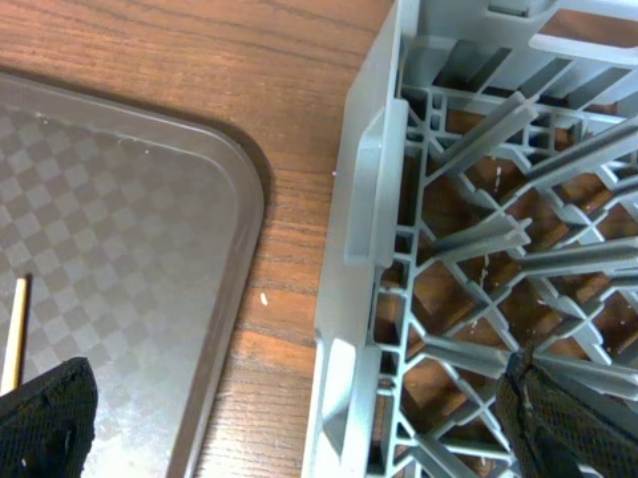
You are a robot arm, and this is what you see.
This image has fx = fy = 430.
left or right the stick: Left
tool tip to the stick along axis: 5 in
